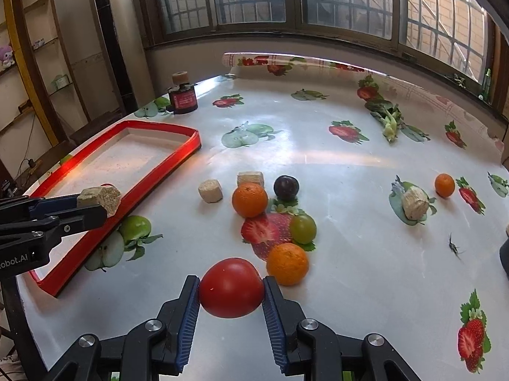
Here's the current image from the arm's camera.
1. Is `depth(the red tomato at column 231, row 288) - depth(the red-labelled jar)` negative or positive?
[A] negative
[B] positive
[A]
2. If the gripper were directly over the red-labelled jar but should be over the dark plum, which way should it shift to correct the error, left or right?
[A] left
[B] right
[B]
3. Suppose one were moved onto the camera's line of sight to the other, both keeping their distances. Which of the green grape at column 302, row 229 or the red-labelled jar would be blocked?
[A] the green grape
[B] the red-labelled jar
[B]
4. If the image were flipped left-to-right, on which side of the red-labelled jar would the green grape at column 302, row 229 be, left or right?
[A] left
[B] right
[A]
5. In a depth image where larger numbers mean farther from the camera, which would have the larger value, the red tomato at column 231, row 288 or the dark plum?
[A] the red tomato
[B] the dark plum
[B]
